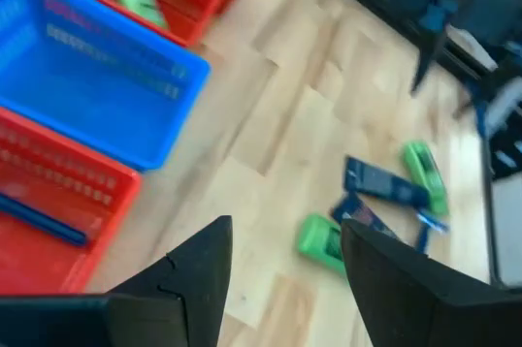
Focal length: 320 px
TCP correction for the red basket located at (7,259) ... left 18 cm, down 7 cm
camera-to-red basket located at (7,259) distance ... 21 cm
